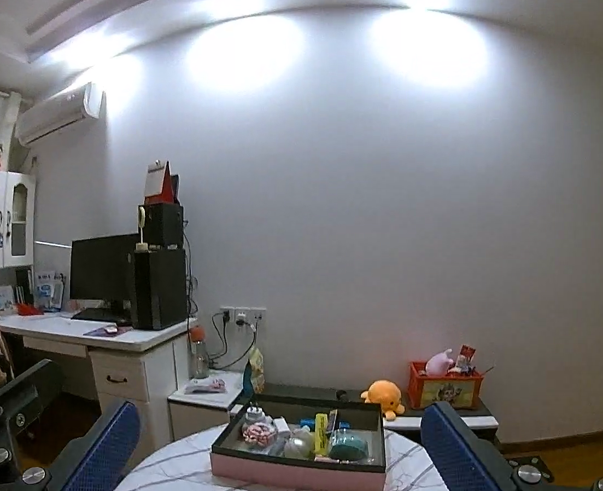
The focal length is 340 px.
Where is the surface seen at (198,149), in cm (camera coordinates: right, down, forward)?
(-54.3, -53.8, 172.0)

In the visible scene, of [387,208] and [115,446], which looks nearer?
[115,446]

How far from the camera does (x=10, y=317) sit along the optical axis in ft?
4.944

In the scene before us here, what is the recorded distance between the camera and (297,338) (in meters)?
1.595

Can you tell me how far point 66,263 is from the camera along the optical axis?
186.8cm

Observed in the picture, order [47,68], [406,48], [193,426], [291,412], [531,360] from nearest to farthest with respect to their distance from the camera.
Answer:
[291,412]
[193,426]
[531,360]
[406,48]
[47,68]

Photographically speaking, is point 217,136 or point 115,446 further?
point 217,136

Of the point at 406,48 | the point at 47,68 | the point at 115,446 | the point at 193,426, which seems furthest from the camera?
the point at 47,68

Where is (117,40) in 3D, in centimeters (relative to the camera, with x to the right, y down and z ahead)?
(-116.9, -145.8, 172.0)

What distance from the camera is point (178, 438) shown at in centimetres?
128.5

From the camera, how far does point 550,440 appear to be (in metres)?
1.318

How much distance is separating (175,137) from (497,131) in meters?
1.727

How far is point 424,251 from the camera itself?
1525 millimetres

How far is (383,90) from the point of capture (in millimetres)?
1585

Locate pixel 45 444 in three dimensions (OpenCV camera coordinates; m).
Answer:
(-1.505, 1.090, 1.280)

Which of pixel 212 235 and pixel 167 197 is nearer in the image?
pixel 167 197

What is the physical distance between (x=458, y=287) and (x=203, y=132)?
1.528 meters

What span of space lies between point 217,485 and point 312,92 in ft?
5.598

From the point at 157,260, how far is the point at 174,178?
1.441 ft

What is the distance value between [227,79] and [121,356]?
1.520 metres

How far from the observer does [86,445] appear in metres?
0.071

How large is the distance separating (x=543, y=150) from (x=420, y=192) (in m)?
0.819

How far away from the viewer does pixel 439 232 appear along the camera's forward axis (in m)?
1.519
